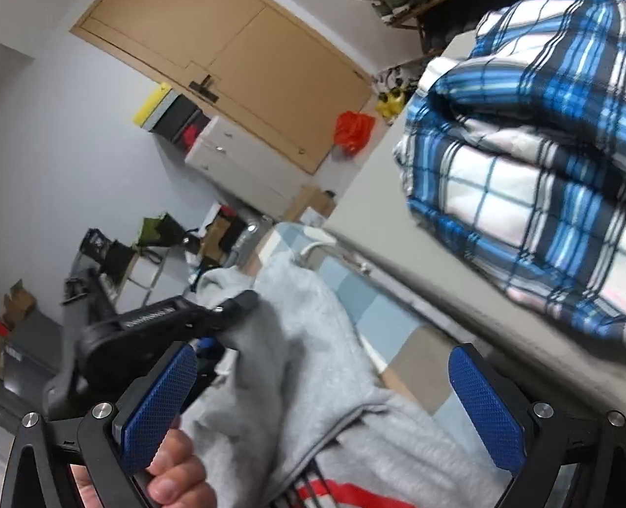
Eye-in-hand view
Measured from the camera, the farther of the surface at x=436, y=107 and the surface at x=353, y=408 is the surface at x=353, y=408.
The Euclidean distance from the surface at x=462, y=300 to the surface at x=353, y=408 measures 10.4 centimetres.
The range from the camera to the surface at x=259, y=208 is 142.3 centimetres.
